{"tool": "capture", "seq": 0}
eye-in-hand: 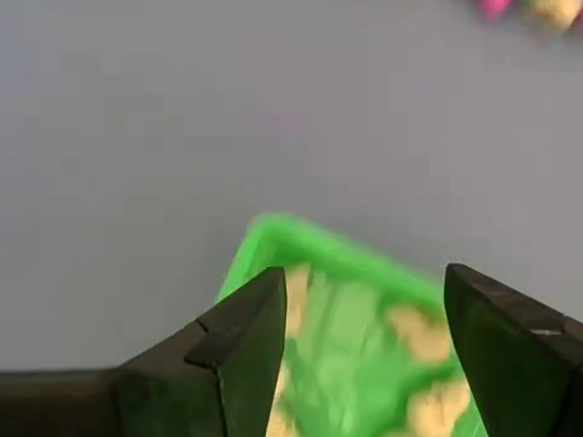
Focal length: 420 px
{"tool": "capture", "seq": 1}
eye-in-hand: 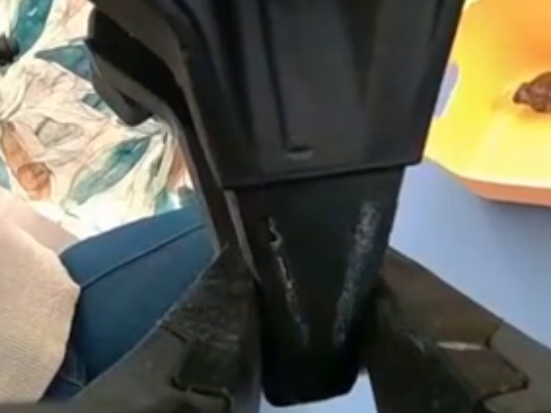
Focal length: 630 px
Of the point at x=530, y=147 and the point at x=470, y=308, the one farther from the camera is the point at x=530, y=147.
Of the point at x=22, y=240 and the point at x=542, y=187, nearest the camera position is the point at x=542, y=187.
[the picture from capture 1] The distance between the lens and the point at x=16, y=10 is 183.8 cm.
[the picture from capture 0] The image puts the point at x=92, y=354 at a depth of 18.7 cm.
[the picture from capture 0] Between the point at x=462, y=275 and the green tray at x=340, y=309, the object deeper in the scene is the green tray at x=340, y=309.
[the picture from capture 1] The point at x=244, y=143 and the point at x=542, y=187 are 22.8 cm apart.
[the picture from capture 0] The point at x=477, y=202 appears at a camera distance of 19.3 cm.
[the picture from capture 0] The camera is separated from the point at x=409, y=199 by 19.1 cm.
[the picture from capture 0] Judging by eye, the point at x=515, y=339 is 6.9 cm from the camera.
